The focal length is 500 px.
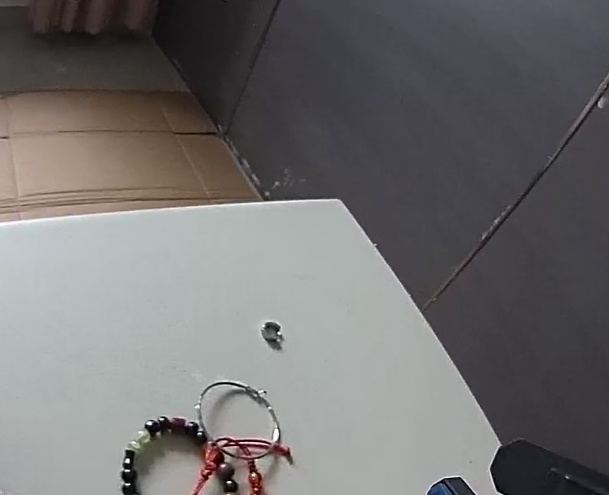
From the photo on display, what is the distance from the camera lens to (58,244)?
0.983 ft

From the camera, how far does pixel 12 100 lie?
1.118 meters

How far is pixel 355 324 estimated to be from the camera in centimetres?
36.0

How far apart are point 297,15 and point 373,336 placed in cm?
90.1

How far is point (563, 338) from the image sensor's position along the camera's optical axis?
2.055 feet

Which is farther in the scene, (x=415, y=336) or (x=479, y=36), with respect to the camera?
(x=479, y=36)

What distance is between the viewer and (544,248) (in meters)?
0.652

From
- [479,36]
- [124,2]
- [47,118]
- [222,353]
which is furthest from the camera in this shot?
[124,2]

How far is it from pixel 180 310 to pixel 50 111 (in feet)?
3.554

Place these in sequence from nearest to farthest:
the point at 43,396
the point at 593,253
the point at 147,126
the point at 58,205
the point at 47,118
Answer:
the point at 43,396, the point at 593,253, the point at 58,205, the point at 47,118, the point at 147,126

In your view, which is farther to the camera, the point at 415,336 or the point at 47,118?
the point at 47,118

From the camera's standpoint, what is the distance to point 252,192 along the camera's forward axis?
120.5cm

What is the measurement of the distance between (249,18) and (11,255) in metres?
1.085

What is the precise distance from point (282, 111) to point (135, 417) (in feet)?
3.154

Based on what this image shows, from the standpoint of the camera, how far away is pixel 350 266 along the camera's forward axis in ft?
1.331

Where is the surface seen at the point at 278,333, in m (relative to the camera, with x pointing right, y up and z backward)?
(-0.017, -0.055, -0.322)

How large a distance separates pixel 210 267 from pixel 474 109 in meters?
0.561

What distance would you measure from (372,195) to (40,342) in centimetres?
73.9

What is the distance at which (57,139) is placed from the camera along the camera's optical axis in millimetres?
1075

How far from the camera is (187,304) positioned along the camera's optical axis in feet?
1.019

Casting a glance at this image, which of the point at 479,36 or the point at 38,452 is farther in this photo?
the point at 479,36

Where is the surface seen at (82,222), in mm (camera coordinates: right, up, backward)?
(-151, 21, -322)

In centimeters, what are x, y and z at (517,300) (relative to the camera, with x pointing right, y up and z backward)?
(31.4, -6.5, -68.8)
